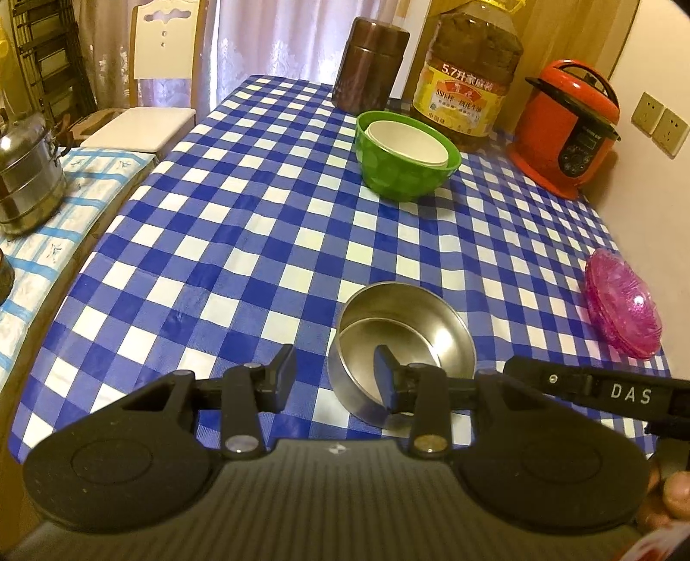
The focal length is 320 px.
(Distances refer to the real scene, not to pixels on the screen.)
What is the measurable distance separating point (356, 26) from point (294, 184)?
0.351 meters

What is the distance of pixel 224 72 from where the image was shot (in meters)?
1.333

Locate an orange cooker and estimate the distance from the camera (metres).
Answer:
[565,125], 0.446 metres

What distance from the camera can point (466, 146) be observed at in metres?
0.550

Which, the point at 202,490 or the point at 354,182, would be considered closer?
the point at 202,490

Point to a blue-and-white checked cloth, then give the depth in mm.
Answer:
[241,242], 312 mm

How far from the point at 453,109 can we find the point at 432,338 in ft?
1.422

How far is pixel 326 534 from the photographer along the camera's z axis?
0.038m

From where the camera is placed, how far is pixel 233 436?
0.062 meters

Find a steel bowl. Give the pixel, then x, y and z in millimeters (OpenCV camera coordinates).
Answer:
(403, 345), at (58, 63, 271)

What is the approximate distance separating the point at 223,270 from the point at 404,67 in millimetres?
631

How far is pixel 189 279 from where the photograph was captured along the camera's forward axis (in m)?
0.271

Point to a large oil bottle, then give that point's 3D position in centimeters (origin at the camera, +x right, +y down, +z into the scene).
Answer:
(468,73), at (22.3, -33.9, 43.5)

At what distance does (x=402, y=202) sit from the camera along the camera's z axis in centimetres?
41.6

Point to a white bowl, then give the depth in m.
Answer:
(407, 142), 0.431 m

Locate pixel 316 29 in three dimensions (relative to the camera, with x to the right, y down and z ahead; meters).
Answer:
(-0.095, -1.134, 1.180)

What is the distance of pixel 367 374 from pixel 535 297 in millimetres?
251

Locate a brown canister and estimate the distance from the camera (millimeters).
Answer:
(370, 64), 498 millimeters

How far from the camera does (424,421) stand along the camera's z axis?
6.9 cm

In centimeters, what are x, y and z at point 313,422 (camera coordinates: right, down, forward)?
(-1.7, 10.9, 21.7)

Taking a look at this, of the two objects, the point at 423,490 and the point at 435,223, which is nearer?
the point at 423,490

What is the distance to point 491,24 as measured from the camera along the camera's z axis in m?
0.366

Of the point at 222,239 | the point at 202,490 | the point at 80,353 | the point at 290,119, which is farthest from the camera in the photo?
the point at 290,119
